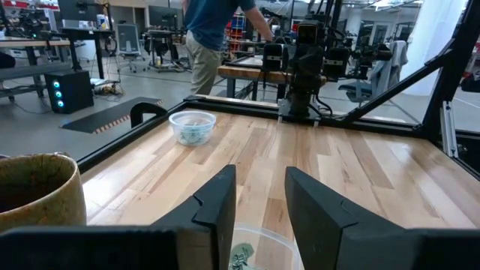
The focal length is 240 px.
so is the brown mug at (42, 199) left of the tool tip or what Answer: Yep.
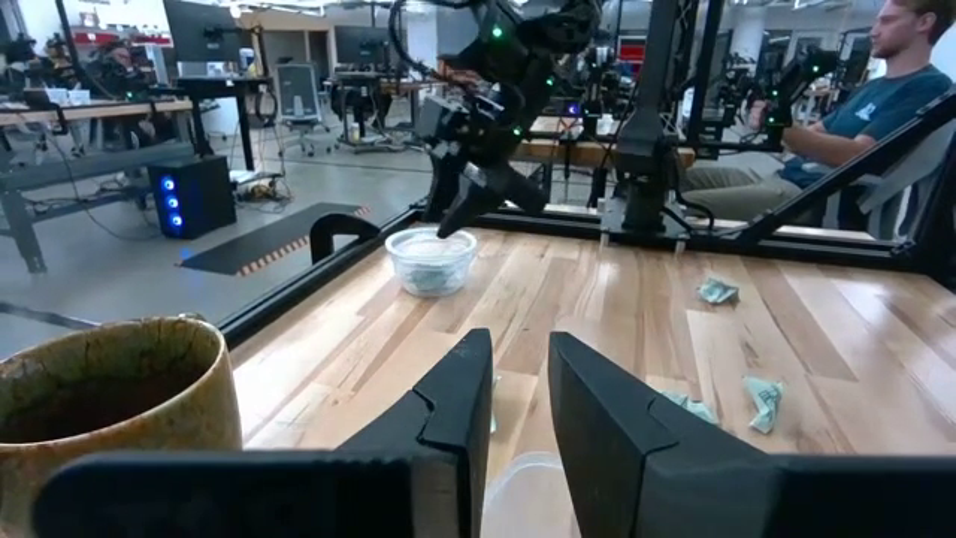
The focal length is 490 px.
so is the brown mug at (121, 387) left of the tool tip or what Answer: Yep.
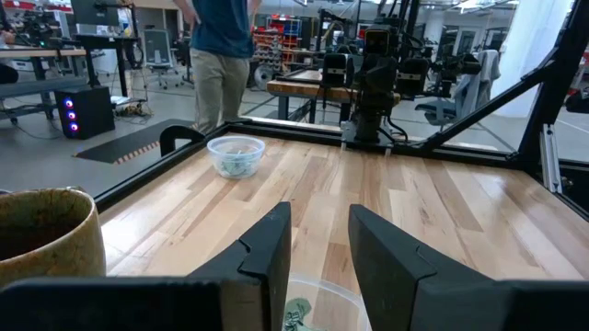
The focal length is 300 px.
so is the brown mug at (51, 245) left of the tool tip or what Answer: Yep.
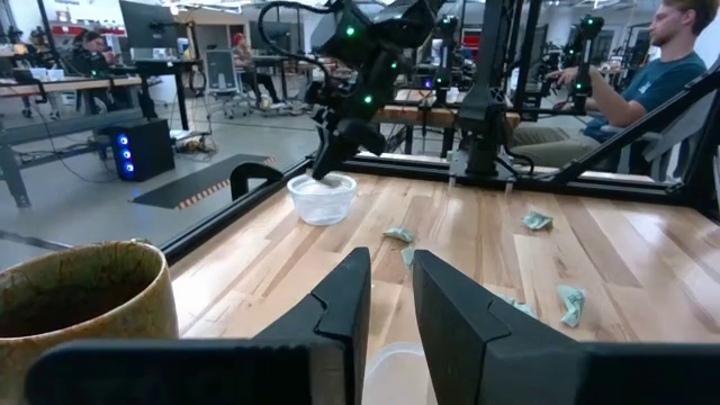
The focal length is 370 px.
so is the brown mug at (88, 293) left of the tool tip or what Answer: Yep.
